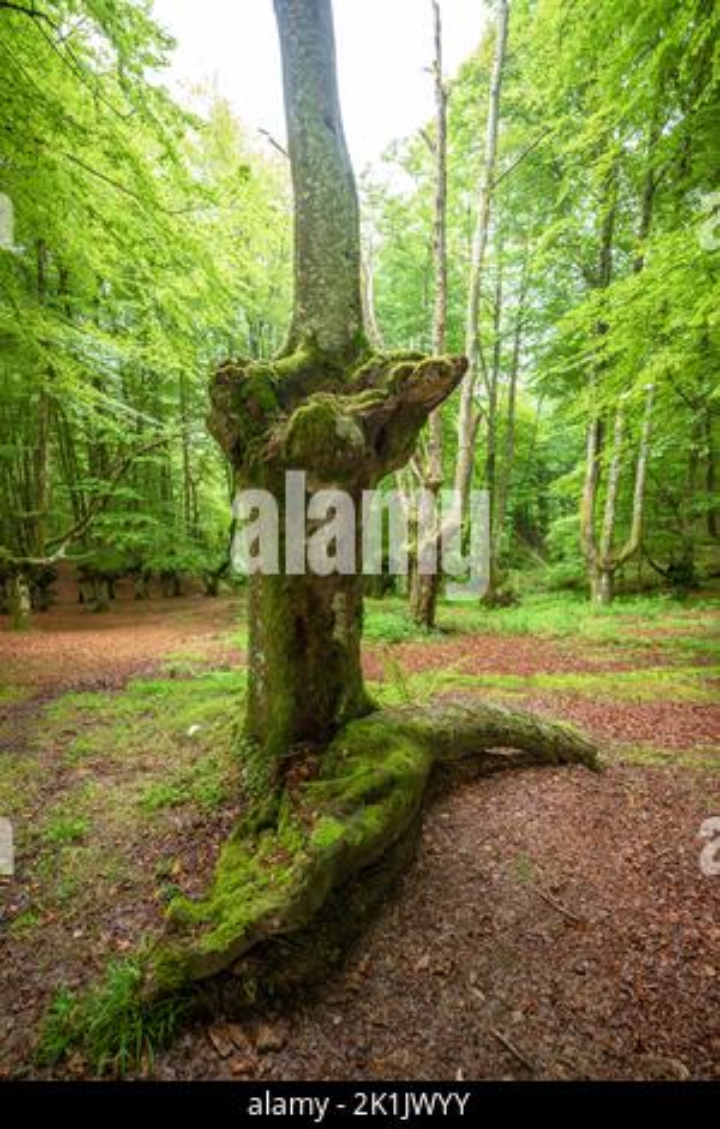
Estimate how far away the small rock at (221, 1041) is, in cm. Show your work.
Edge pixels: (213, 1024), (226, 1059)
Real span: about 15.2 cm
Apparent span = sqrt((226 - 213)^2 + (1059 - 1024)^2) = 37 px
Focal length: about 510 px
Depth = focal length * real span / apparent span = 510 * 15.2 / 37 = 209.5 cm
